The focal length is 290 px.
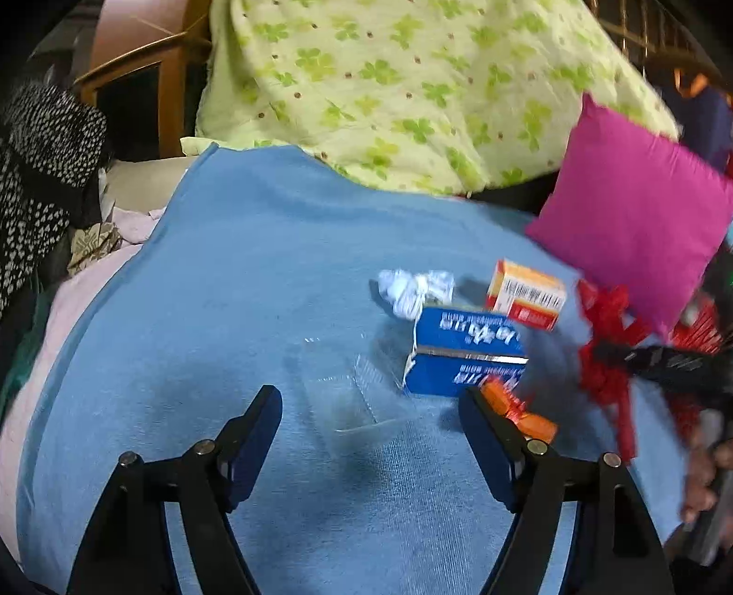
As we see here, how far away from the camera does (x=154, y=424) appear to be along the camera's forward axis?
0.485ft

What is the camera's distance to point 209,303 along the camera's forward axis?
0.833 ft

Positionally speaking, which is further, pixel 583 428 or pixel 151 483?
pixel 583 428

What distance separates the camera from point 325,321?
25.6 centimetres

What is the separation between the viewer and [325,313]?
0.266 m

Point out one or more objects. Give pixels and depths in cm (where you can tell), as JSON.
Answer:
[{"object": "blue towel", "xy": [257, 275], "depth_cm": 30.1}, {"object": "blue carton", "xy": [467, 356], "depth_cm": 18.8}, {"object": "clear plastic container", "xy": [350, 391]}, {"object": "wooden cabinet", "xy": [145, 75]}, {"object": "green clover-print quilt", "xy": [392, 84], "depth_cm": 70.6}, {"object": "magenta pillow", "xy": [639, 214]}]

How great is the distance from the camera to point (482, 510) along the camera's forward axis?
0.133m

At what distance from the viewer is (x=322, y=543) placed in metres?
0.113

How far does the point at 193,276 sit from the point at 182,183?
0.260m

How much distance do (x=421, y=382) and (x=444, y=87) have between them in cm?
92.9

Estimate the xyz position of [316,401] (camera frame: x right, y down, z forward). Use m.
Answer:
(-0.035, 0.073, 0.191)

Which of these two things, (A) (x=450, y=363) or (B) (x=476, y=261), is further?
(B) (x=476, y=261)

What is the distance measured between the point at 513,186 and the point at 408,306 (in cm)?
73.3

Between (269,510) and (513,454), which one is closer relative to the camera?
(513,454)

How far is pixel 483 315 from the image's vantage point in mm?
223

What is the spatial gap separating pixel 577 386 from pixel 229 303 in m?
0.353

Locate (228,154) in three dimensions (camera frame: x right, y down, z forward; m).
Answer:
(-0.271, -0.285, 0.467)

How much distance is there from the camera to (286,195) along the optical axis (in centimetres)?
44.4
